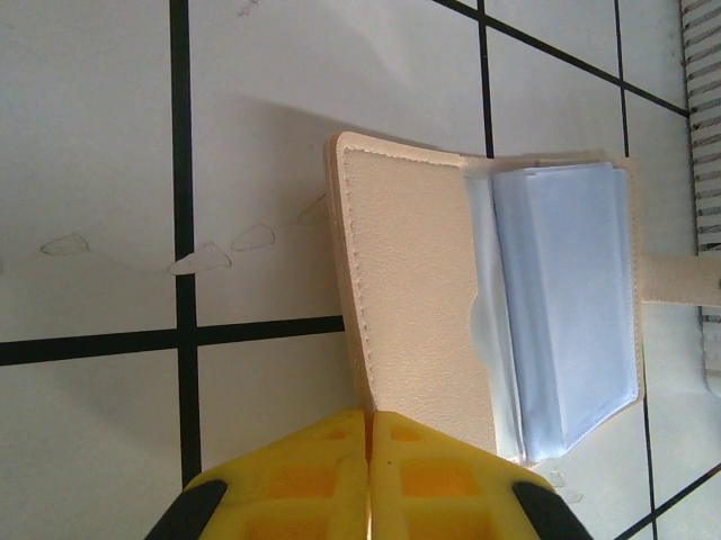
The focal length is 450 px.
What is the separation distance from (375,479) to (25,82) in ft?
0.294

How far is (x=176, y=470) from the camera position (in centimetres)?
8.8

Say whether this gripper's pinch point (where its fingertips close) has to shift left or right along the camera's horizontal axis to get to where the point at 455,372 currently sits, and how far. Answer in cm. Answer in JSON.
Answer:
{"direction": "right", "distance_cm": 2.5}

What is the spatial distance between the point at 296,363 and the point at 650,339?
185 mm

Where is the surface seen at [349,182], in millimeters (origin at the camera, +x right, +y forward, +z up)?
(-2, 102, 21)

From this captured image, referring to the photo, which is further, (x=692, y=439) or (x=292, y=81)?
(x=692, y=439)

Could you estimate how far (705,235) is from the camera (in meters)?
0.241

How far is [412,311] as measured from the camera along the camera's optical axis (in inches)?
4.37

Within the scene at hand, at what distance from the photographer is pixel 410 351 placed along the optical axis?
0.358 feet

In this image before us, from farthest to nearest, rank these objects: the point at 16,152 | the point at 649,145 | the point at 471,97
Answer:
the point at 649,145 → the point at 471,97 → the point at 16,152

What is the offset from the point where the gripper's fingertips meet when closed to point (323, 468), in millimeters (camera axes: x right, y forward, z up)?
(-7, -23, 3)

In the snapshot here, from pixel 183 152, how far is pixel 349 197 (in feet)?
0.121

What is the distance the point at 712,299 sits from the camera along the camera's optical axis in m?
0.183

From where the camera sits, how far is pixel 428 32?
0.136 meters

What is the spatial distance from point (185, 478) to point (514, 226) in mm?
114

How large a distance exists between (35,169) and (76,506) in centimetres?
6.1

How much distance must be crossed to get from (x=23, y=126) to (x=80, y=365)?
0.043 metres

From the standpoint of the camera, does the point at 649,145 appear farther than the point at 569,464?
Yes

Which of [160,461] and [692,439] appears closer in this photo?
[160,461]

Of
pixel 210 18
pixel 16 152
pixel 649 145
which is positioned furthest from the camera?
pixel 649 145

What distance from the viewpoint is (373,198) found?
0.348 ft

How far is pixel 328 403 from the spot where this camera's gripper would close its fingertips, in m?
0.018

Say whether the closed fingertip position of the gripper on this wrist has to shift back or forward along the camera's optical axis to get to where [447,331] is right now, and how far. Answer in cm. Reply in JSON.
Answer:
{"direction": "forward", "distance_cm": 2.5}

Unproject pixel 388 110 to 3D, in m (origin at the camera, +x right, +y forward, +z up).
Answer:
(0.008, 0.125, 0.046)

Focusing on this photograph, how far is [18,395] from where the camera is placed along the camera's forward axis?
7.5 centimetres

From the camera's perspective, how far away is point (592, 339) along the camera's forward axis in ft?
0.529

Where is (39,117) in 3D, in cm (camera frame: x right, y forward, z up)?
(-5.7, 7.9, 2.8)
